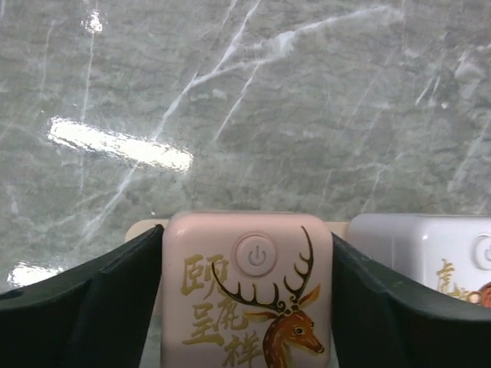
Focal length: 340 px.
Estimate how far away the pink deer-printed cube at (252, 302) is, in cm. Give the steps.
Real size ≈ 5.8 cm
Opposite edges: (161, 302), (330, 302)
Apparent size = 330 - 161 = 169 px
Depth = focal length * real size / apparent size = 340 * 5.8 / 169 = 11.7 cm
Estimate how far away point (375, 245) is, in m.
0.155
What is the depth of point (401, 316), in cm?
6.7
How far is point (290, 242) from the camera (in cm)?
11.4
